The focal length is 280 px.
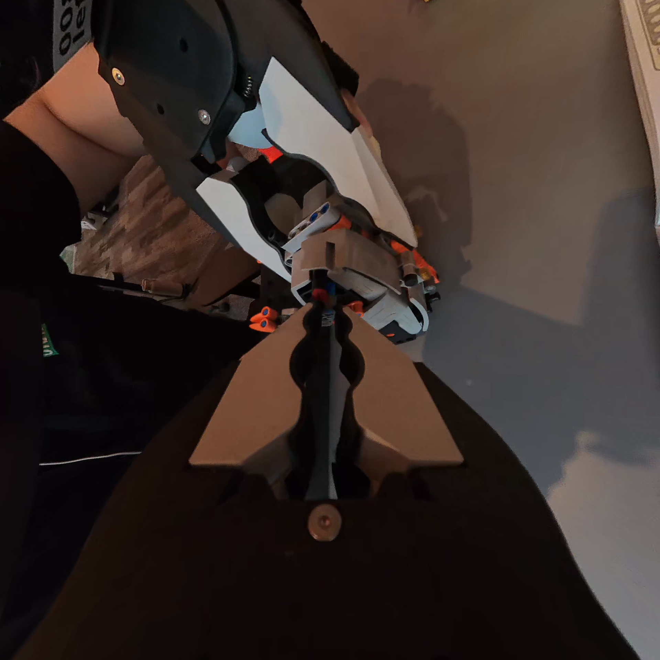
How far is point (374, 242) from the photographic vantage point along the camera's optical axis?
5.83 inches

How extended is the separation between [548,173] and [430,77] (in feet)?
0.459

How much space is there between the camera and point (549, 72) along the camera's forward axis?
0.187m

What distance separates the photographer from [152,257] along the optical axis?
2390 mm

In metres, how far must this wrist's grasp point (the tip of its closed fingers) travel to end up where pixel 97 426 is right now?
0.290

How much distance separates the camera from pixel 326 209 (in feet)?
0.462

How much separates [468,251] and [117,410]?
37.5 centimetres

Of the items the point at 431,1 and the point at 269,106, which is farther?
the point at 431,1

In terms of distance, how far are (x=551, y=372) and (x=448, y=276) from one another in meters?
0.095

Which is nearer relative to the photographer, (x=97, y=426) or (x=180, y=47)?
(x=180, y=47)

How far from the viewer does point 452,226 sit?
0.220 m

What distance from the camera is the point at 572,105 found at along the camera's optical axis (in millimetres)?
178

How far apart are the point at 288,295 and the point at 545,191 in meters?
0.228

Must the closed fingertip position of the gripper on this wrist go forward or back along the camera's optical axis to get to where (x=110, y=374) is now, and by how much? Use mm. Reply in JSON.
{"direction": "forward", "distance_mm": 149}

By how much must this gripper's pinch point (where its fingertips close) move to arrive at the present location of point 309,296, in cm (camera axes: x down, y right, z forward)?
(-0.6, -1.0, 0.5)

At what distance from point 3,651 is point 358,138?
1.463ft

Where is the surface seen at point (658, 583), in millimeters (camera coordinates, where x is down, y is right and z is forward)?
(131, 170, 143)

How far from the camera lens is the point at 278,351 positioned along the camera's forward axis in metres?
0.100

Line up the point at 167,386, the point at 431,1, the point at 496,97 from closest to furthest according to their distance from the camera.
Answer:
the point at 496,97 < the point at 431,1 < the point at 167,386

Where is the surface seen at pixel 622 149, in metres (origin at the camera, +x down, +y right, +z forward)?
(-0.106, 0.172, 0.163)

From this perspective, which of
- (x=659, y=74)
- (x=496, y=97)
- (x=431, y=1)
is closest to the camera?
(x=659, y=74)

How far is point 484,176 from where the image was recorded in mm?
207

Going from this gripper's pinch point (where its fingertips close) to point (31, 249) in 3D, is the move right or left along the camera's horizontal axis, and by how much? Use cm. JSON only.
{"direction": "left", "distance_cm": 30.7}

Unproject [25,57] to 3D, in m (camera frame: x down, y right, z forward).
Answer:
(-0.082, -0.091, 0.083)

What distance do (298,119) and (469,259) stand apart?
0.508ft

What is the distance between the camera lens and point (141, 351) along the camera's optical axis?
0.334 metres

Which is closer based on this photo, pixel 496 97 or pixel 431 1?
pixel 496 97
